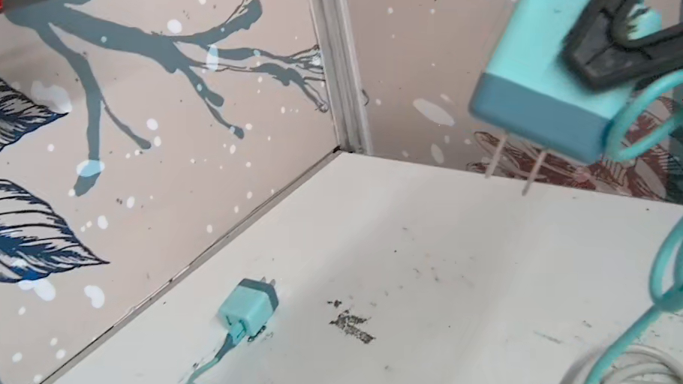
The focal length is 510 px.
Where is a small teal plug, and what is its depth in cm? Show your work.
Pixel: (252, 304)
Edge pixels: (229, 333), (269, 282)
Size in the image = sqrt((269 - 229)^2 + (333 - 282)^2) = 65 px
Actual size ≈ 5.9 cm
Depth = focal length * actual size / size in the image = 510 * 5.9 / 65 = 46.3 cm
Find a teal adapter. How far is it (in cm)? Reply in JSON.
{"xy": [532, 97], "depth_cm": 15.6}
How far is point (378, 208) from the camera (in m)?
0.62
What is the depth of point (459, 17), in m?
0.64
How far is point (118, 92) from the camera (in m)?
0.57
